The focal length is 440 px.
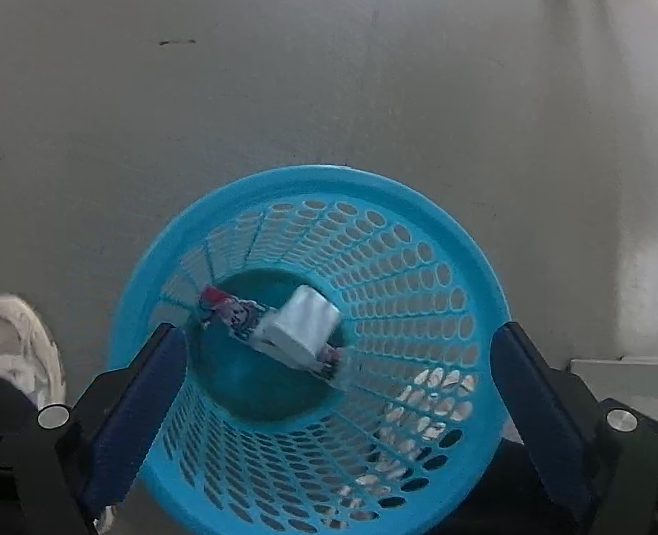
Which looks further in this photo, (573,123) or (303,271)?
(573,123)

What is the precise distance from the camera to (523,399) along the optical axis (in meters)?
0.096

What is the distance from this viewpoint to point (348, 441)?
0.408 metres

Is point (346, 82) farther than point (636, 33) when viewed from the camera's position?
No

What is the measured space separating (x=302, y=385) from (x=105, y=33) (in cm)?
50.1

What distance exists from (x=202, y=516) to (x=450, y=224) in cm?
24.7

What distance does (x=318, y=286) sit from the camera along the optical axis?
51.2cm

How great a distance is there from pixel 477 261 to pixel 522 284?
36.9 centimetres

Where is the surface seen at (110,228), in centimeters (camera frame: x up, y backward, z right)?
(3.9, -44.7, -24.2)

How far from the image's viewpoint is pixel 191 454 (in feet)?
0.961

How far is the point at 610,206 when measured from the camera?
27.49 inches

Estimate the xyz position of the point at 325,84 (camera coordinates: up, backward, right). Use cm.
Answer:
(23.8, -54.2, -0.5)

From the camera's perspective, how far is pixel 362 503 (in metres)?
0.305

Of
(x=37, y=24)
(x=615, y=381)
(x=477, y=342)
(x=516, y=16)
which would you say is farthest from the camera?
(x=516, y=16)

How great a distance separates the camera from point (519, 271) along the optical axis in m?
0.609

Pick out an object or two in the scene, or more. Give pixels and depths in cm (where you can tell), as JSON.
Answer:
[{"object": "colourful printed wrapper", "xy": [228, 312], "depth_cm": 45.8}, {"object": "blue mesh basket", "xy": [402, 244]}, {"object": "white square cup", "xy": [299, 324], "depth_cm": 43.0}]

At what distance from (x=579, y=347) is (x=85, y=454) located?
0.733 m

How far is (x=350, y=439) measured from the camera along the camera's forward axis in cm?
40.7
